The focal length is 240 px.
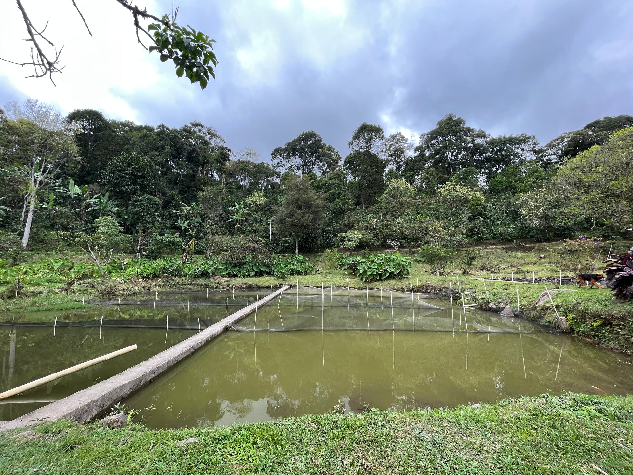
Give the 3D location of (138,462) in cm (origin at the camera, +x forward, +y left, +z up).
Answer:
(158, 119, -150)

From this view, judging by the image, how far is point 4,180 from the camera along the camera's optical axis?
14727mm

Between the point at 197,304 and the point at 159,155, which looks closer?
the point at 197,304

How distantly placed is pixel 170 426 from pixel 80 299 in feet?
27.3

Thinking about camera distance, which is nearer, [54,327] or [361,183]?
[54,327]

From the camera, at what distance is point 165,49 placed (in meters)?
1.65

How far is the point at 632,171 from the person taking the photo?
29.5ft

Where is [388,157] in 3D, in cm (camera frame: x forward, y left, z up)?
(2516, -762, 845)

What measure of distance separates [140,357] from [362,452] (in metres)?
3.85

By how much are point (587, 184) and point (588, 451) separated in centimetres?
1363

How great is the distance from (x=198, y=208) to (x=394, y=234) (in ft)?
53.0

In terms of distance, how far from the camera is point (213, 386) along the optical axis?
3.09 m

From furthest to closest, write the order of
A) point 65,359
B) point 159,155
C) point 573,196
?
point 159,155 > point 573,196 > point 65,359

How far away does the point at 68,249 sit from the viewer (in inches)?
586

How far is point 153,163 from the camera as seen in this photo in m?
21.7

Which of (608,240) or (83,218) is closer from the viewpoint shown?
(608,240)

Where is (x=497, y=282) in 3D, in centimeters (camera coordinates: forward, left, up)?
(759, -579, -144)

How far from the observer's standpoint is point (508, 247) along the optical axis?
14.5 metres

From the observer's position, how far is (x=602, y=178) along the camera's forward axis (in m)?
9.63

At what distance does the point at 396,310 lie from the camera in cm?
654

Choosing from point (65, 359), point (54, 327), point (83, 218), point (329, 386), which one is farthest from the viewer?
point (83, 218)

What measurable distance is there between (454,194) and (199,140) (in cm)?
2661

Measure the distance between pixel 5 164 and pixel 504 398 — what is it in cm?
2543
